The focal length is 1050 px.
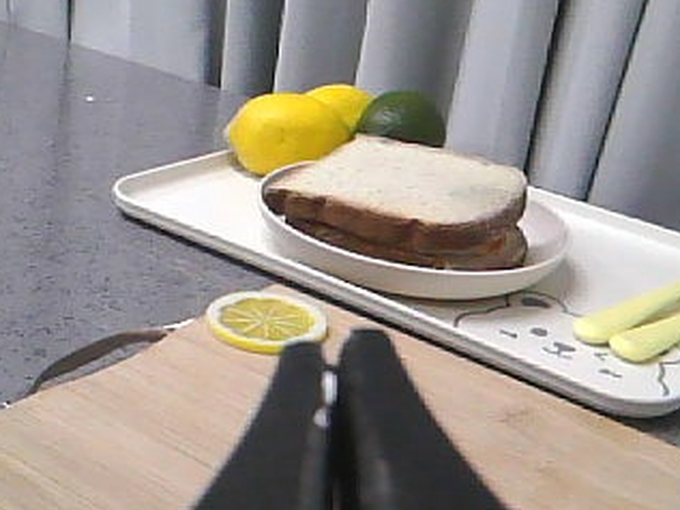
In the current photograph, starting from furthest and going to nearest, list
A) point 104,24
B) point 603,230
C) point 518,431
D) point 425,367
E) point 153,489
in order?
point 104,24 → point 603,230 → point 425,367 → point 518,431 → point 153,489

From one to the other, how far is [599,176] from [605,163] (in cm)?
1.3

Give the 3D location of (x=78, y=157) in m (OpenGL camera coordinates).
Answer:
(-0.190, 0.070, -0.761)

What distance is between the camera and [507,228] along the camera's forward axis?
607 millimetres

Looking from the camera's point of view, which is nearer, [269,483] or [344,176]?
[269,483]

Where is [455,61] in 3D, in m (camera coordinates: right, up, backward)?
(0.100, 0.167, -0.899)

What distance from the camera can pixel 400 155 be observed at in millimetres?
673

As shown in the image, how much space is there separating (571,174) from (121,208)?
0.360 metres

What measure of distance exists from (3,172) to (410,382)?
660mm

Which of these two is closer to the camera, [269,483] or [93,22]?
[269,483]

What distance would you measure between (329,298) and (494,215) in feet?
0.340

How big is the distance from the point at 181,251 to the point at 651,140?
37.9cm

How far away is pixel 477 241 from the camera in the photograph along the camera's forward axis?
59.1 centimetres

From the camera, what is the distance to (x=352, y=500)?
9.0cm

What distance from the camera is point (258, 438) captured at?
0.092 m

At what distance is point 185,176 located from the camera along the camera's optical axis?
734 millimetres

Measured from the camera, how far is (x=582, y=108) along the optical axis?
81.2 centimetres

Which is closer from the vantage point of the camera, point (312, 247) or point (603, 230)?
point (312, 247)

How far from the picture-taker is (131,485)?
1.265ft

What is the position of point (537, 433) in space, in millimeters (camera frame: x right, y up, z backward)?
(82, -74, -456)

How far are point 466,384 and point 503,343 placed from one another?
0.268ft

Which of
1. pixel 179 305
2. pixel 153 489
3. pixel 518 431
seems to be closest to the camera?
pixel 153 489

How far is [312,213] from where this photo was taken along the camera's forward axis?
62.1 centimetres
